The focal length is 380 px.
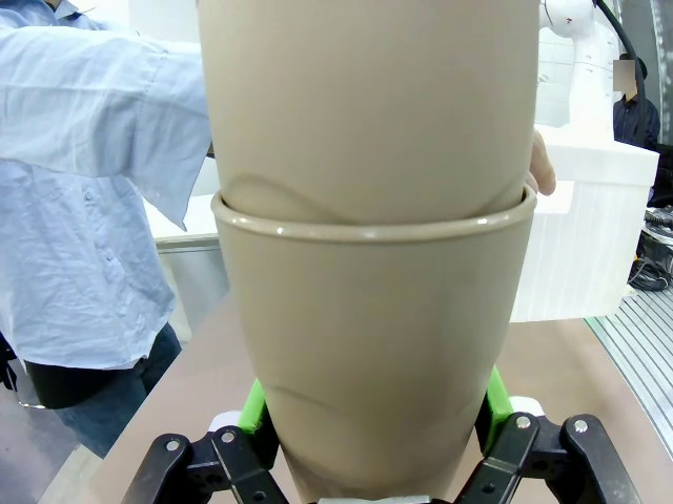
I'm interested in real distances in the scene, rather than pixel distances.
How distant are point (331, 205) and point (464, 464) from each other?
33.8 centimetres

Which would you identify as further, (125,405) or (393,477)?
(125,405)

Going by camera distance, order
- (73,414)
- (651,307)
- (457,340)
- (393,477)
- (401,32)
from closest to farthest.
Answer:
(401,32), (457,340), (393,477), (73,414), (651,307)

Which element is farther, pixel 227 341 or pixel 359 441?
pixel 227 341

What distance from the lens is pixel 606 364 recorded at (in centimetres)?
38.5

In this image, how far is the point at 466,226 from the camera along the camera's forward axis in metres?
0.063

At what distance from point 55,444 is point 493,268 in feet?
7.098

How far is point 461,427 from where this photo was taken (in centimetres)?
9.9

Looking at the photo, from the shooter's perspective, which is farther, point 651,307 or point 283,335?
point 651,307

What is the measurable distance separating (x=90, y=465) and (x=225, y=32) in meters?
1.921

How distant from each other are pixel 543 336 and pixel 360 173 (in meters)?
0.510

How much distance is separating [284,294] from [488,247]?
39 mm

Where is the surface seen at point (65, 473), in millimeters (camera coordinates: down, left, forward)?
(984, 1245, 1214)

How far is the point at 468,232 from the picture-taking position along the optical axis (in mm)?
64

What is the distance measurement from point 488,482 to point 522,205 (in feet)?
0.201

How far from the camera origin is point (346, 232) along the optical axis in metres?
0.063

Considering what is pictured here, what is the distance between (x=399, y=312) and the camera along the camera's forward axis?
0.069 m

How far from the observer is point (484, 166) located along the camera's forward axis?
61 millimetres

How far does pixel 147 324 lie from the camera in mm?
546

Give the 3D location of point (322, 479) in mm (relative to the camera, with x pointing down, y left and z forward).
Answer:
(67, 5, 102)

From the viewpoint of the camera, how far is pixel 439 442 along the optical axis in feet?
0.310

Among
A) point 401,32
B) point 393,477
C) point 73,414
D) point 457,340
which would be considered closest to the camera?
point 401,32

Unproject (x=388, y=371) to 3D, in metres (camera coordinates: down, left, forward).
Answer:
(0.023, -0.011, 0.076)
